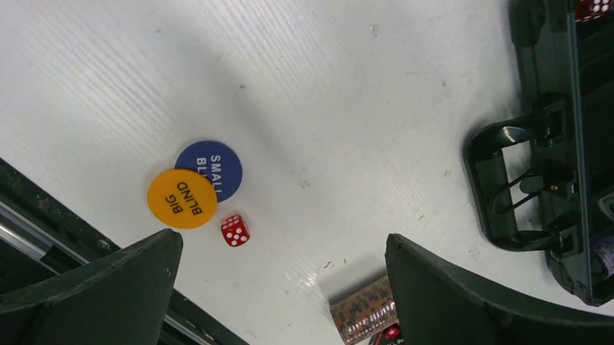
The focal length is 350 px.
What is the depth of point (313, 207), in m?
0.287
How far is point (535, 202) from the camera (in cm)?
33.5
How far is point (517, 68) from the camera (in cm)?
27.3
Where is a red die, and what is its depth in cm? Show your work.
Pixel: (234, 228)
Opposite edges: (229, 217), (241, 245)
Size in the image = √((241 - 229)² + (245 - 217)²) = 30 px
Actual size ≈ 2.3 cm
Depth = focal length · actual size / size in the image = 350 · 2.3 / 30 = 26.8 cm
